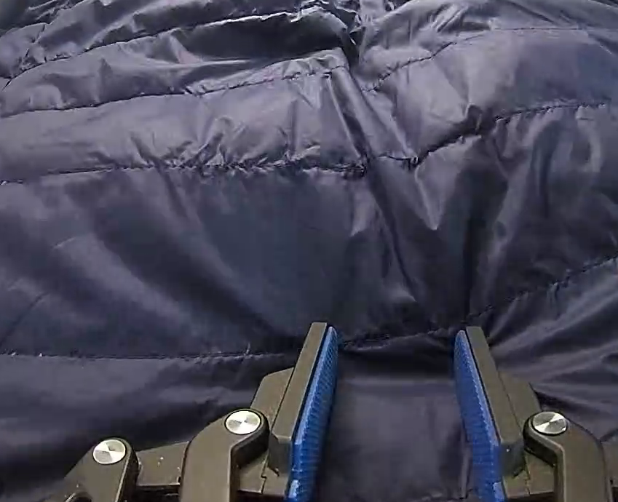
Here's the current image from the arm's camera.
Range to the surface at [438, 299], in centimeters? 12.2 cm
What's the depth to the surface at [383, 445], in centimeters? 10.2 cm
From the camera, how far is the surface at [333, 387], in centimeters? 11.0 cm
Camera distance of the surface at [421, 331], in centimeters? 12.1 cm
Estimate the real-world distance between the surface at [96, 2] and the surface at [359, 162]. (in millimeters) 204 mm
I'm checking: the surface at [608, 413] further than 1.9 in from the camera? yes
